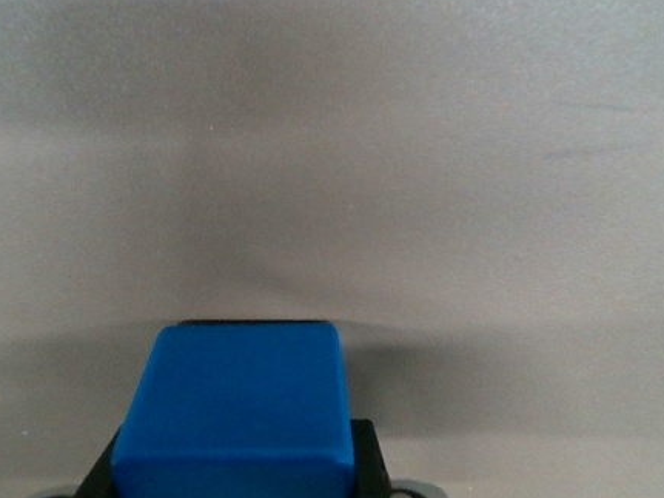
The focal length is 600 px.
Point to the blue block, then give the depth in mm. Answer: <236, 450>, 120 millimetres
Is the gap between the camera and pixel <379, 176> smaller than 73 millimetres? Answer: no
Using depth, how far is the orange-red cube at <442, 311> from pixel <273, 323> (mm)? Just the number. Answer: can't see any orange-red cube
